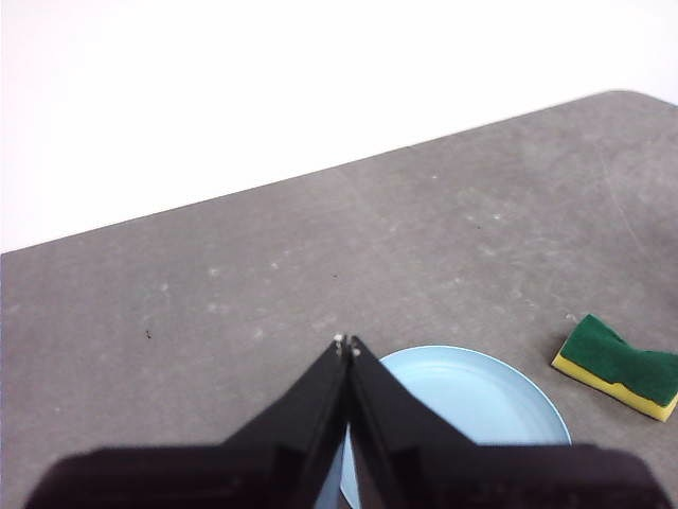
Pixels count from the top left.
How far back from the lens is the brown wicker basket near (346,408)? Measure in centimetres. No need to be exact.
no brown wicker basket in this image
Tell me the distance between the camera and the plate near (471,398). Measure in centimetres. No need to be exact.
46
